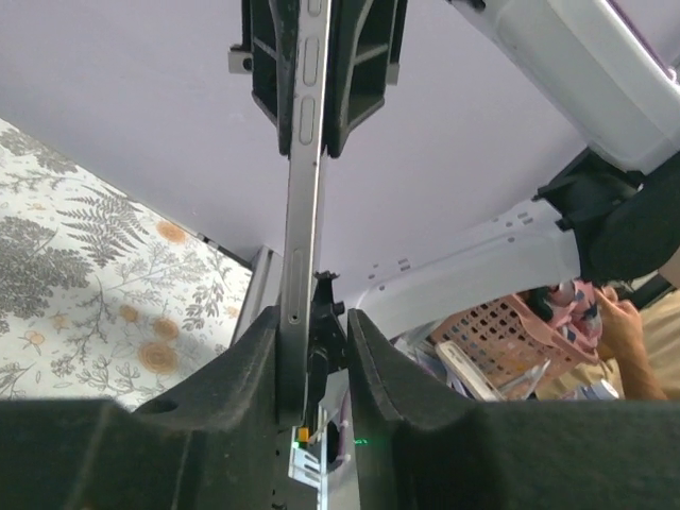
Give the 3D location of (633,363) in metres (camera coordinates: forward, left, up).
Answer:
(0.994, -0.632, -0.235)

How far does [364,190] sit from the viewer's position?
69.2 cm

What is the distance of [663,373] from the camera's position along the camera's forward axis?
1033 millimetres

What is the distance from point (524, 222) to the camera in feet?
1.236

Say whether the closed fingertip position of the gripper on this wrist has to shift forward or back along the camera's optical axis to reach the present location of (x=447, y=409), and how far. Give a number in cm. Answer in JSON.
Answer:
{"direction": "back", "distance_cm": 7.8}

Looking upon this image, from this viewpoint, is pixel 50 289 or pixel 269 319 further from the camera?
pixel 50 289

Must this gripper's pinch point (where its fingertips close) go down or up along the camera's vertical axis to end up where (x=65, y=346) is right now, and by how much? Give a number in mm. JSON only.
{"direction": "down", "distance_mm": 58}

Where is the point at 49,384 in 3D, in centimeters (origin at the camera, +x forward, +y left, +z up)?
(34.2, 22.6, -10.0)

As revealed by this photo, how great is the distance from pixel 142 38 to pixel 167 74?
5.1 cm

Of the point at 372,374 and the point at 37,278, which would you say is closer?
the point at 372,374

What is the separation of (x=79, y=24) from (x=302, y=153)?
0.626 m

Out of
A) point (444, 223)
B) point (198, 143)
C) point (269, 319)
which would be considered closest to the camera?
point (269, 319)

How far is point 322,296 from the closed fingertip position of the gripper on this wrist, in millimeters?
250

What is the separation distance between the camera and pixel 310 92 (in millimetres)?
115

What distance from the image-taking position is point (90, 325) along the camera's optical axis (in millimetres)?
408

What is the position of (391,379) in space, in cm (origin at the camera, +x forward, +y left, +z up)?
(8.8, -1.0, -2.4)

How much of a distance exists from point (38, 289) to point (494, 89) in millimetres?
591

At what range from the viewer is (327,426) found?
50.8cm

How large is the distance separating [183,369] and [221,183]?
1.080 ft

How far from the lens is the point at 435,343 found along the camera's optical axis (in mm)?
856

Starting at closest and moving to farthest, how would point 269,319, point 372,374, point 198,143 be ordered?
point 372,374 → point 269,319 → point 198,143

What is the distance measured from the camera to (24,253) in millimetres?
418

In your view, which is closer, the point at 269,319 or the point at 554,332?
the point at 269,319

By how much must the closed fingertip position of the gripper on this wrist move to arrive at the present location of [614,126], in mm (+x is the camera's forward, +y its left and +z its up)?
(166, -194, 107)

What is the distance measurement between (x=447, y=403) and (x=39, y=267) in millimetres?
458

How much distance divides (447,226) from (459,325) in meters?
0.207

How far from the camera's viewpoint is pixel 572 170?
1.287 feet
